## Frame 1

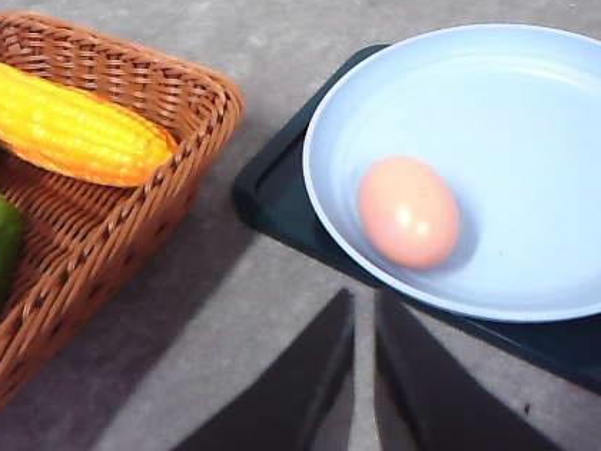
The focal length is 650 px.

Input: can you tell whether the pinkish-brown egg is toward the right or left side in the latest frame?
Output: right
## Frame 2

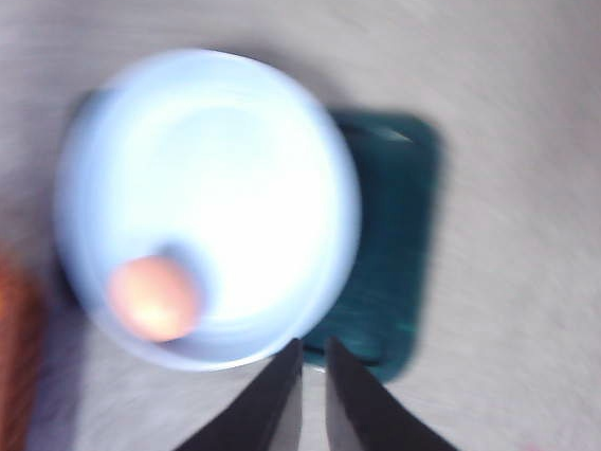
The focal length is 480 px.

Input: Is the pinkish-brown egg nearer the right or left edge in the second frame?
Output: left
